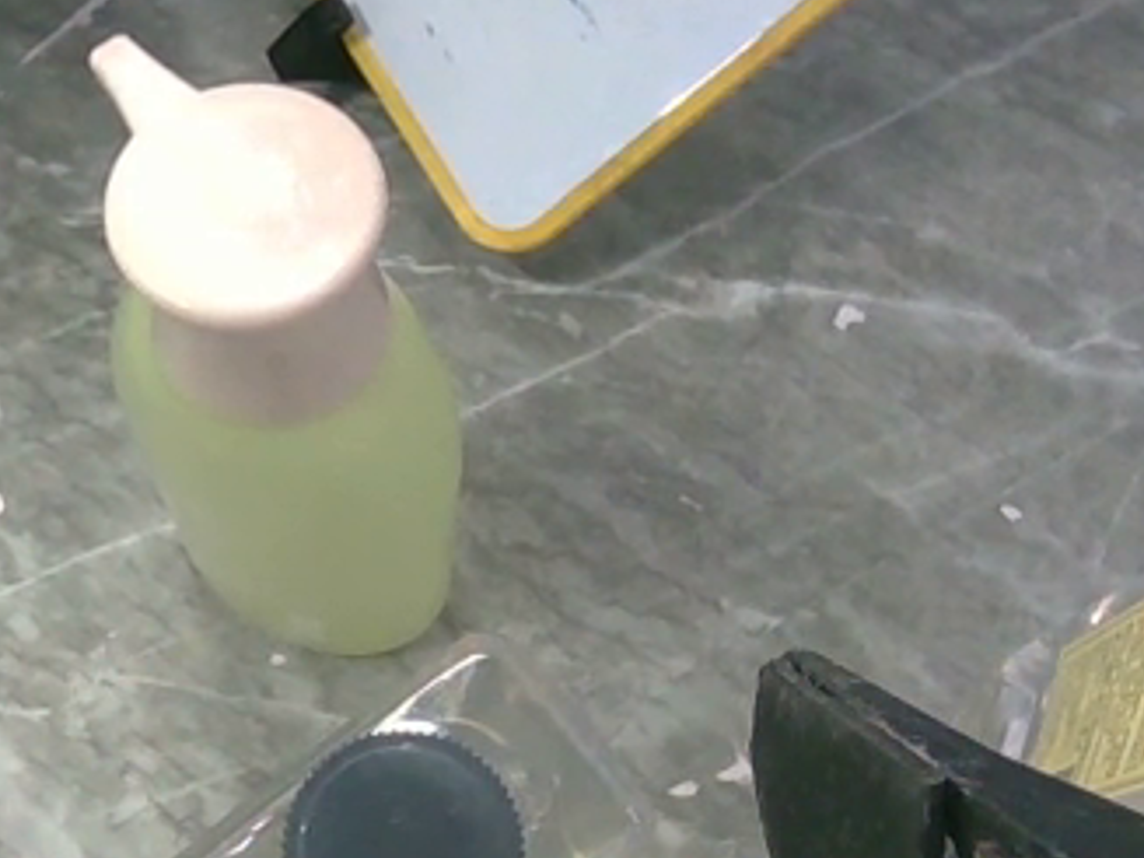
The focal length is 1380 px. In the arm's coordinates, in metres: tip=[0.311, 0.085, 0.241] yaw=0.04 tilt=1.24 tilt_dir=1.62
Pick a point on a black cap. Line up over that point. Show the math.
Black cap: at (407, 842)
Going straight down, the gripper lands at: (381, 757)
Gap right in the picture ≈ 0.005 m
Gap up in the picture ≈ -0.012 m
Picture right, in the arm's axes = (cos(yaw), sin(yaw)) = (cos(0.04), sin(0.04)) = (0.999, 0.040)
Picture up, in the arm's axes = (-sin(yaw), cos(yaw)) = (-0.040, 0.999)
Move = gap right × picture right + gap up × picture up = 0.005 × (0.999, 0.040) + (-0.012) × (-0.040, 0.999) = (0.005, -0.012) m
Goal = tip + move = (0.311, 0.085) + (0.005, -0.012) = (0.316, 0.073) m
Distance to move = √(0.005² + (-0.012)²) = 0.013 m
Already lined up (within 0.02 m)? 0.013 < 0.02, so yes
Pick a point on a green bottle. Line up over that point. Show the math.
Green bottle: at (288, 397)
Going straight down, the gripper lands at: (381, 757)
Gap right in the picture ≈ -0.018 m
Gap up in the picture ≈ 0.071 m
Picture right, in the arm's axes = (cos(yaw), sin(yaw)) = (cos(0.04), sin(0.04)) = (0.999, 0.040)
Picture up, in the arm's axes = (-sin(yaw), cos(yaw)) = (-0.040, 0.999)
Move = gap right × picture right + gap up × picture up = -0.018 × (0.999, 0.040) + 0.071 × (-0.040, 0.999) = (-0.021, 0.070) m
Goal = tip + move = (0.311, 0.085) + (-0.021, 0.070) = (0.290, 0.155) m
Distance to move = √((-0.021)² + 0.070²) = 0.073 m
Already lined up (within 0.02 m)? 0.073 ≥ 0.02, so no
